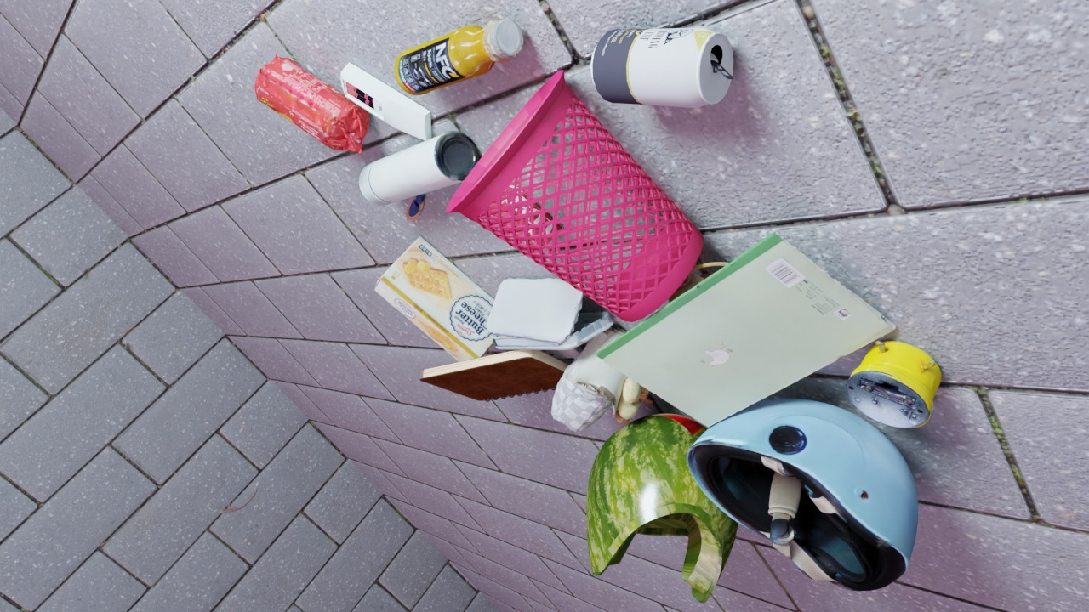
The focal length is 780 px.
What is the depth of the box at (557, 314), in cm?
112.0
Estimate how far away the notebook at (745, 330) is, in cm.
82.3
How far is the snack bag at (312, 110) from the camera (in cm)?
109.4
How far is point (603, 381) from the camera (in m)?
1.082
